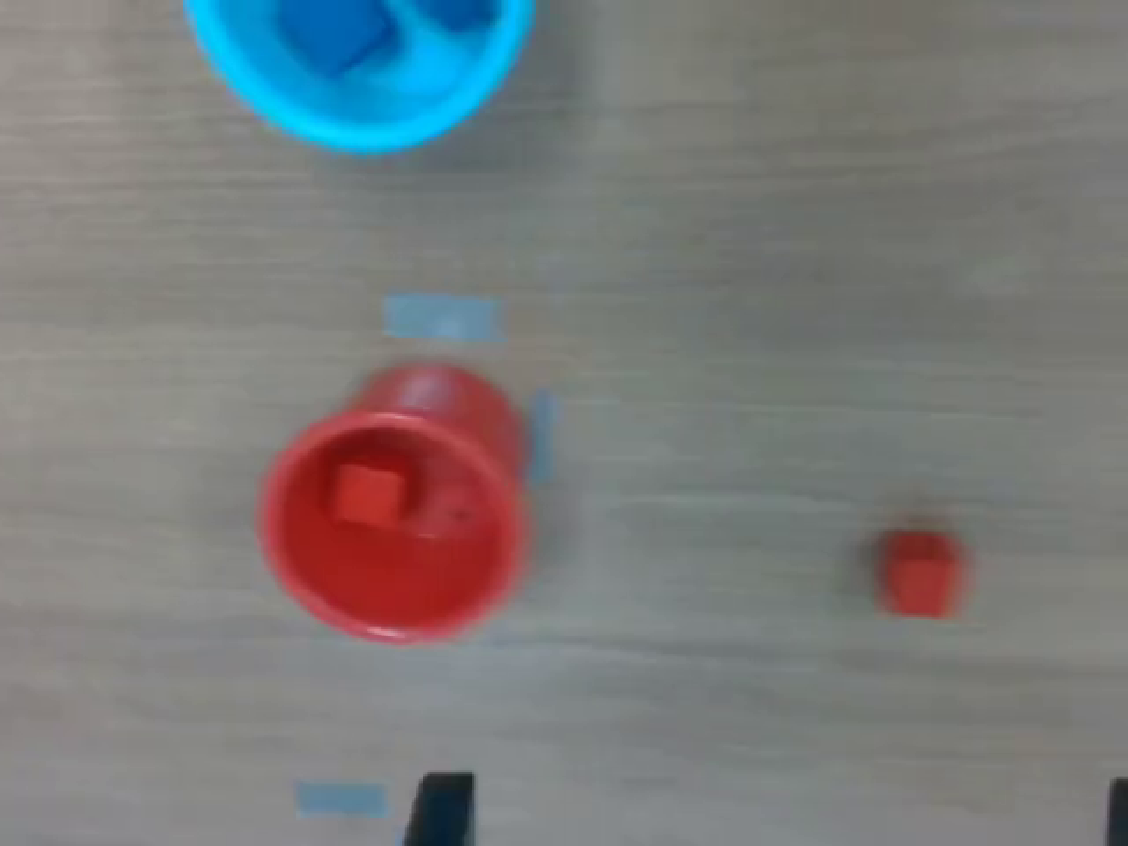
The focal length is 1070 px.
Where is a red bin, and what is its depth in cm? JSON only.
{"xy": [392, 601], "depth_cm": 40.8}
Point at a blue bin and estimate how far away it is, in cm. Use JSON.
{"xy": [362, 113], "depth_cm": 33.7}
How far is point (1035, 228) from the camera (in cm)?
38.3
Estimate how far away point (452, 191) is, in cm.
39.6
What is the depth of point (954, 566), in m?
0.421
